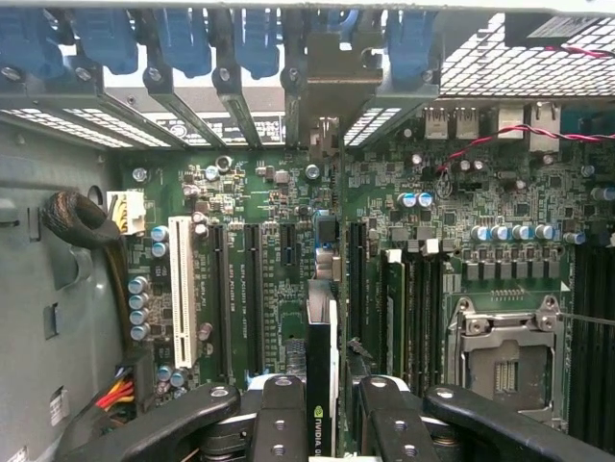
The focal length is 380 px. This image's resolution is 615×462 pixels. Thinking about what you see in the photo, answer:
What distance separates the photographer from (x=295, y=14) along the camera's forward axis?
0.10 m

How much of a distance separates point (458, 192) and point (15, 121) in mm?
217

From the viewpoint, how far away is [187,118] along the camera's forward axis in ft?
0.48

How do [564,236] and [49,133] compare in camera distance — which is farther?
[564,236]

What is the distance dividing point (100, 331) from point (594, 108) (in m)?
0.30

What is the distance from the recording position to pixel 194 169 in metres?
0.22

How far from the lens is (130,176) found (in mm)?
218

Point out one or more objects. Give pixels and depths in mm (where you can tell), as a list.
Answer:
- processor socket (505, 362): 235 mm
- motherboard (279, 192): 223 mm
- gpu (322, 370)

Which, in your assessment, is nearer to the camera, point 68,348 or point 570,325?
point 68,348

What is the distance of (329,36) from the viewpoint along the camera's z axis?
108mm

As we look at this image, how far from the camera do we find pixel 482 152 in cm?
22.4

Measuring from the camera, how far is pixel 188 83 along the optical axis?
11.1 cm

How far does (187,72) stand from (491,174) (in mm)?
190

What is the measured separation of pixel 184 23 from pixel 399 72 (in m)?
0.06

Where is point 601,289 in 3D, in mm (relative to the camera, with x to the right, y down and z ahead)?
(185, 34, 235)

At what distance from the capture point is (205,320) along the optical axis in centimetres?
22.5

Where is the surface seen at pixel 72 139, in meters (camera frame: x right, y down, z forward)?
(-0.107, -0.044, 0.171)

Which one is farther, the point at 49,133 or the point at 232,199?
the point at 232,199
